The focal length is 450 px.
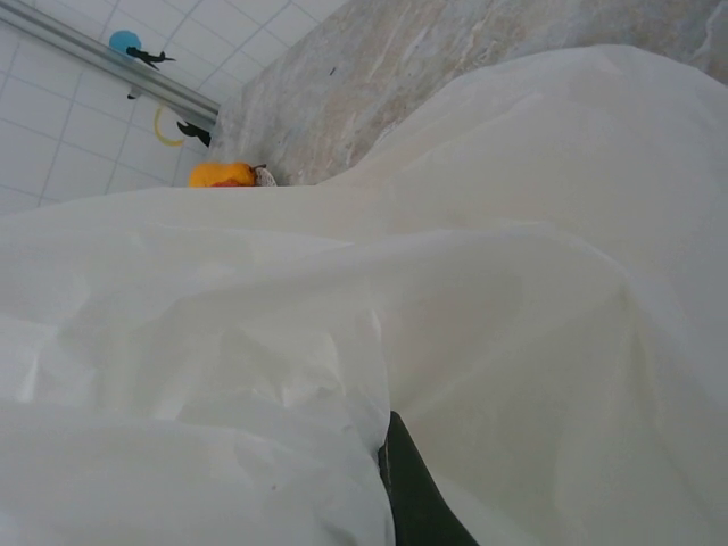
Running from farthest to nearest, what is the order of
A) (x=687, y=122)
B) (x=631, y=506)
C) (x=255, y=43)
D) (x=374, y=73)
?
(x=255, y=43) → (x=374, y=73) → (x=687, y=122) → (x=631, y=506)

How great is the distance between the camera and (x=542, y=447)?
208 millimetres

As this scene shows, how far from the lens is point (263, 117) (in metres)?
0.605

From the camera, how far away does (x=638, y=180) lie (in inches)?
8.10

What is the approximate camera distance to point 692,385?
16.7 cm

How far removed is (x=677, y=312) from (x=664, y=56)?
0.127 metres

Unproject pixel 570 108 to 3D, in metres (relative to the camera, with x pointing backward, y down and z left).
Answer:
(-0.240, -0.090, -0.110)

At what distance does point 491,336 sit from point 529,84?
0.152 m

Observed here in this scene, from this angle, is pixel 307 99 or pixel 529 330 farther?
pixel 307 99

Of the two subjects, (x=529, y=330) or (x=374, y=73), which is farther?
(x=374, y=73)

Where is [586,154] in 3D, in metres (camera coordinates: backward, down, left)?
(-0.226, -0.061, -0.111)

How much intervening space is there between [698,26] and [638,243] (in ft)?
0.350

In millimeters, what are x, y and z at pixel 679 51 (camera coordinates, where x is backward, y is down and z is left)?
(-208, -105, -147)

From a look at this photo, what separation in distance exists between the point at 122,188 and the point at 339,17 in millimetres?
465

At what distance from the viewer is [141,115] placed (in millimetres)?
756

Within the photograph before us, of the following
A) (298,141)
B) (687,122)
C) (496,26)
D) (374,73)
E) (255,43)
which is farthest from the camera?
(255,43)

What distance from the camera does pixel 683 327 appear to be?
0.576ft

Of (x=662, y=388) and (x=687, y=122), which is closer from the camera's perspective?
(x=662, y=388)

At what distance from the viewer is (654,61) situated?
213mm

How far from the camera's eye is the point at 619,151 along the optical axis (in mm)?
215

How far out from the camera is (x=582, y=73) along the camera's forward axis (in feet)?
0.786

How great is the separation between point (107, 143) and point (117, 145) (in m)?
0.015

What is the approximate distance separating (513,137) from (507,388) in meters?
0.142
